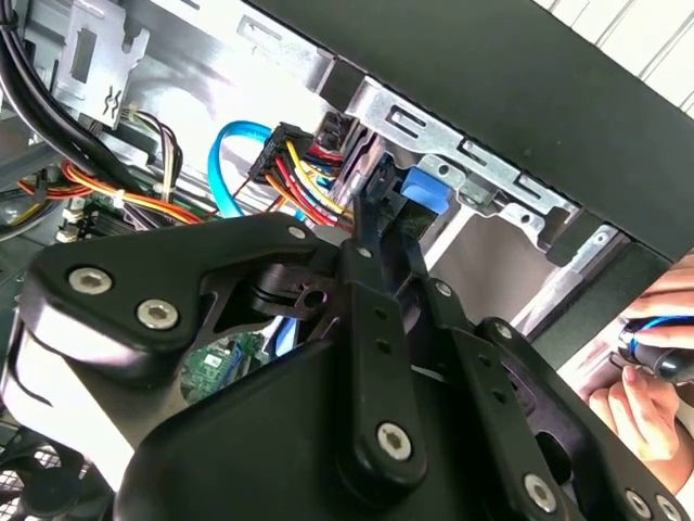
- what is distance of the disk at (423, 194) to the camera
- 14.5 centimetres
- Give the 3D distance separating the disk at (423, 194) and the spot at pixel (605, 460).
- 9.0 centimetres
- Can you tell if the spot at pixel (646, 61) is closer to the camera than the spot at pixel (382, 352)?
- No
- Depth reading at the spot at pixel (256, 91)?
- 28.1 centimetres
